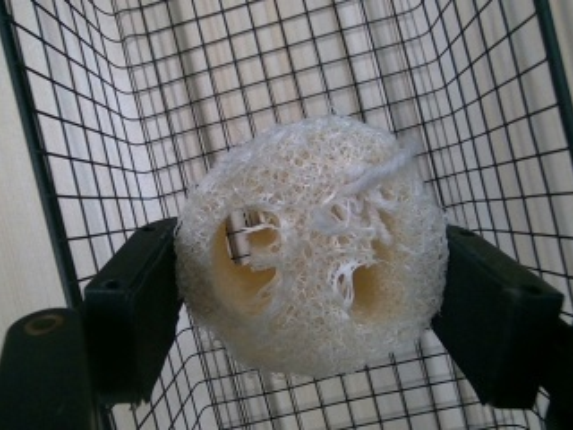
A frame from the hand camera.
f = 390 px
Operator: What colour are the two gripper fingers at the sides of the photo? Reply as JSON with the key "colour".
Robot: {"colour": "black"}
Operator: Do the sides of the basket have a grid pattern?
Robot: Yes, they do.
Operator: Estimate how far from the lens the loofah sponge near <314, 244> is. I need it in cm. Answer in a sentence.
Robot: Its depth is about 7.2 centimetres.
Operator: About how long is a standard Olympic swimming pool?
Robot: A standard Olympic swimming pool is 50 metres long.
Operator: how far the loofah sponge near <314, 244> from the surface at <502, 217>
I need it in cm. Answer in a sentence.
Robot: It's about 14.6 centimetres.
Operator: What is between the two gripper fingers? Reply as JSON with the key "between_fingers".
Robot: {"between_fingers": "loofah sponge"}
